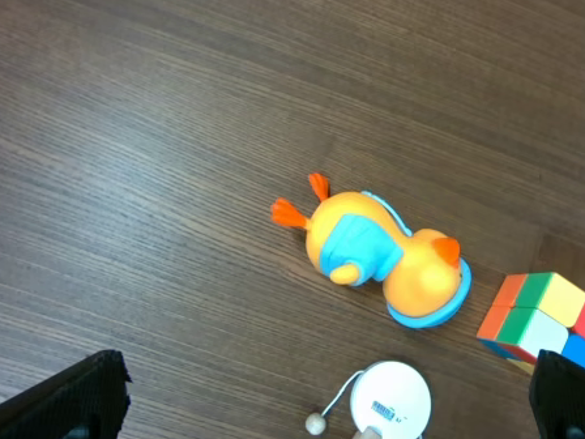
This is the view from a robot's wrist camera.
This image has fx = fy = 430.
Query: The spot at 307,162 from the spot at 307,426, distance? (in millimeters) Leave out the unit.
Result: 164
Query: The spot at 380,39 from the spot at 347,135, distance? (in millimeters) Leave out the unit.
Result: 80
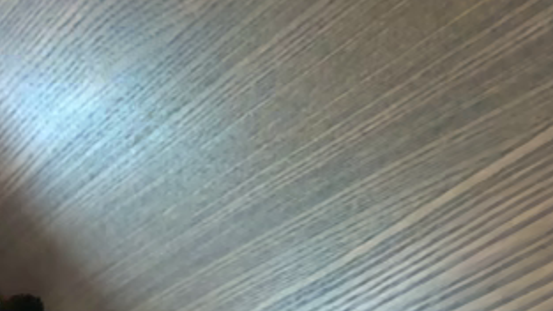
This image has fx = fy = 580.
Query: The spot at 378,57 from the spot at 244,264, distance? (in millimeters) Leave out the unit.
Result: 118
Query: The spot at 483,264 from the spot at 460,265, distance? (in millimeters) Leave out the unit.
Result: 10
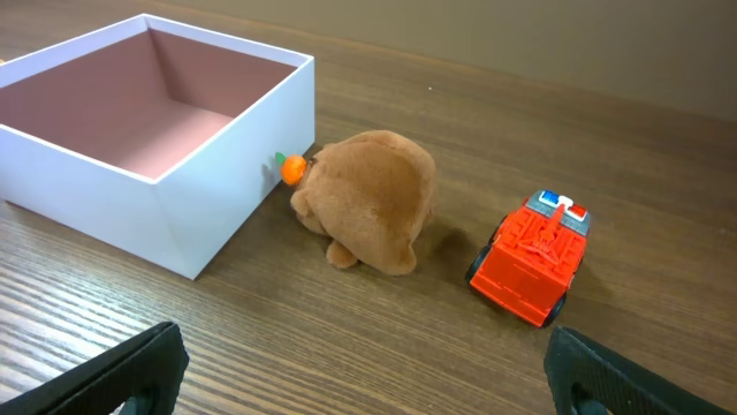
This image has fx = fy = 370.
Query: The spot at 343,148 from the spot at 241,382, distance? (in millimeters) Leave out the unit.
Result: 156
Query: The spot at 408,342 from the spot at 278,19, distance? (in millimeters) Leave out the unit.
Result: 570
